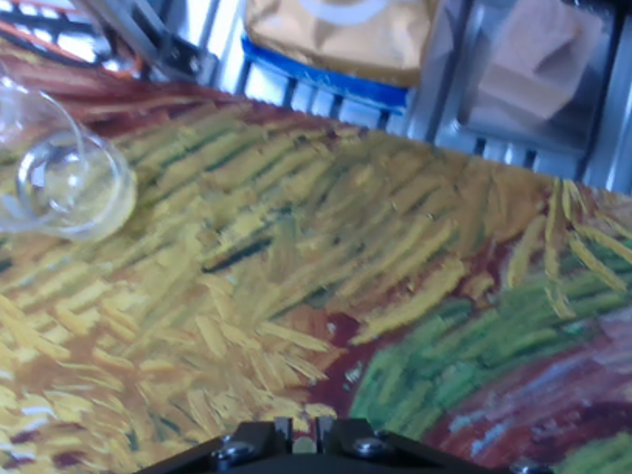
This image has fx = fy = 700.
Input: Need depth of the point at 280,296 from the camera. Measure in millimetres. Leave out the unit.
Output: 547
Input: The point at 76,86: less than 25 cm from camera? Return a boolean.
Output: false
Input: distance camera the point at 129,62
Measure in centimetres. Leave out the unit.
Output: 55.9
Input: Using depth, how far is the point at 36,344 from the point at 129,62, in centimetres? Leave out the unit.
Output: 23.4
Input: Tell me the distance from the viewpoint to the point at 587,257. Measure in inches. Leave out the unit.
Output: 21.2
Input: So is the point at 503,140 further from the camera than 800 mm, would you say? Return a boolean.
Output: false
